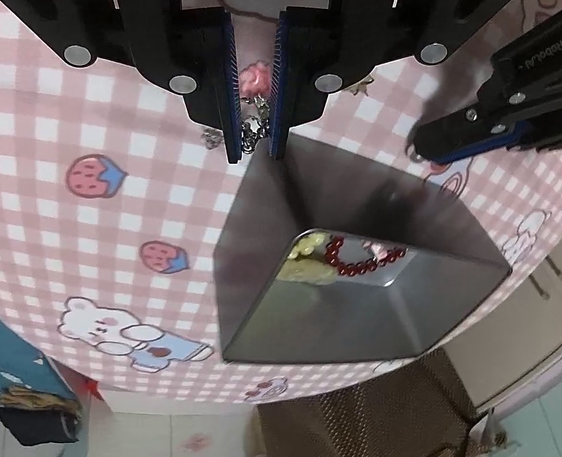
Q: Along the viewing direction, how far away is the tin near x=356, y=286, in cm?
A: 23.7cm
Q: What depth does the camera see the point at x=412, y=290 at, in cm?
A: 22.7cm
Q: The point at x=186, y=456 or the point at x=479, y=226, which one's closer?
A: the point at x=479, y=226
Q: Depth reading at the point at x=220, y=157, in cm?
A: 15.8cm
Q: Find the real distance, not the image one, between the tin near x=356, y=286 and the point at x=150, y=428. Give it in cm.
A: 144.4cm
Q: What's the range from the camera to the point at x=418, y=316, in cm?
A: 21.6cm
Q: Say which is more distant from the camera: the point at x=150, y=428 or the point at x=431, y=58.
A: the point at x=150, y=428
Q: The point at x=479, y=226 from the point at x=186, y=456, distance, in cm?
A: 149.6cm
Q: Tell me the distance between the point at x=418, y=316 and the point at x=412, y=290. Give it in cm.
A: 2.0cm
